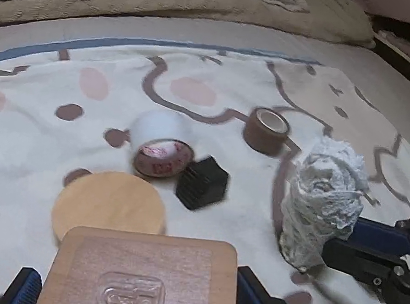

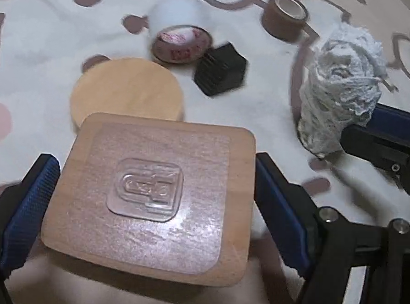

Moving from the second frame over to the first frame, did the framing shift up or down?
Up
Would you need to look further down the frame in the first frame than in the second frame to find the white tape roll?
Yes
